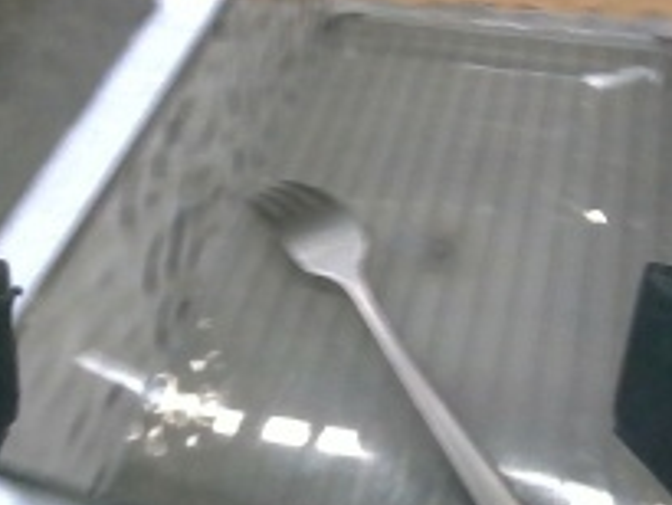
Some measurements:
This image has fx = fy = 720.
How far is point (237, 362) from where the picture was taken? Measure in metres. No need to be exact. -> 0.22
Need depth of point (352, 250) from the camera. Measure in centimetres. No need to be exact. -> 24
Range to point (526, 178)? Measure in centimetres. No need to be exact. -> 27
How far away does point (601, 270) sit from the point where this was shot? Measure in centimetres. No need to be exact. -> 24
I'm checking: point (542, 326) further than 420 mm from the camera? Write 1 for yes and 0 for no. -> 0
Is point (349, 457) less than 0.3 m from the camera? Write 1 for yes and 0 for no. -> 1
